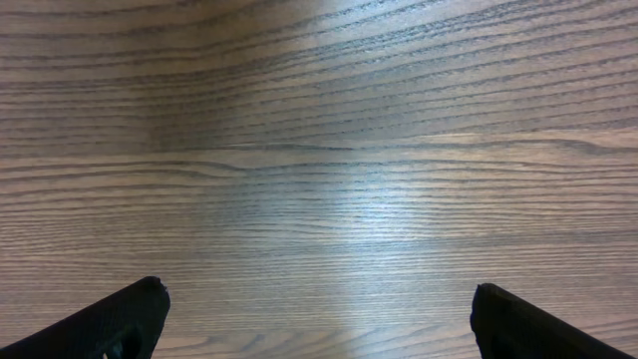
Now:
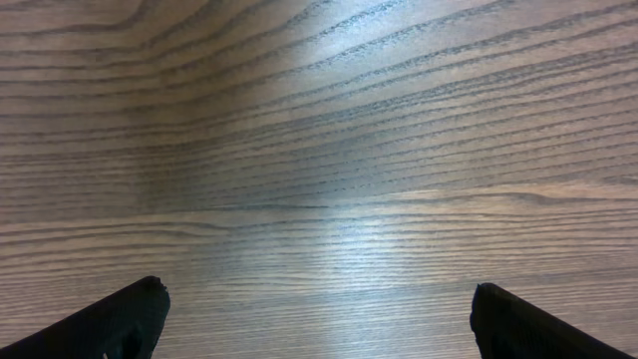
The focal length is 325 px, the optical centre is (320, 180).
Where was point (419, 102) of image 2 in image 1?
[463, 27]
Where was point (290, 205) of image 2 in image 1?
[312, 146]
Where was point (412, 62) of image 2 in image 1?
out of view
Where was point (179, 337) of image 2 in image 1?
[196, 282]
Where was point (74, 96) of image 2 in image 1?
[77, 13]
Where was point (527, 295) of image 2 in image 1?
[560, 254]
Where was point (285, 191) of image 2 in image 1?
[307, 130]
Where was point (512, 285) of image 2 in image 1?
[545, 243]
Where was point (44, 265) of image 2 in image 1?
[59, 203]
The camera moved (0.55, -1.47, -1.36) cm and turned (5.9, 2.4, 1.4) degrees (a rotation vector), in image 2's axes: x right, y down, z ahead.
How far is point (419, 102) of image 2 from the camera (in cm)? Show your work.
Match in image 1: (463, 27)
Lens distortion: small
Corrected for the turn = (463, 27) rotated by (-5.9, -2.4, -1.4) degrees = (438, 65)
Disparity in y = 65 - 102 = -37 px
Pixels from centre = 65 - 180 = -115 px
Depth = (focal length · move down - pixels from centre · move ahead) / disparity = (325 · (-1.47) - (-115) · (-1.36)) / (-37) = (-477.75 - 156.4) / (-37) = -634.15 / (-37) = 17.1 cm
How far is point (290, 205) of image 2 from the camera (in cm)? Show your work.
Match in image 1: (312, 146)
Lens distortion: small
Corrected for the turn = (312, 146) rotated by (-5.9, -2.4, -1.4) degrees = (298, 180)
Disparity in y = 180 - 205 = -25 px
Pixels from centre = 180 - 180 = 0 px
Depth = (focal length · move down - pixels from centre · move ahead) / disparity = (325 · (-1.47) - 0 · (-1.36)) / (-25) = (-477.75 - 0) / (-25) = -477.75 / (-25) = 19.1 cm
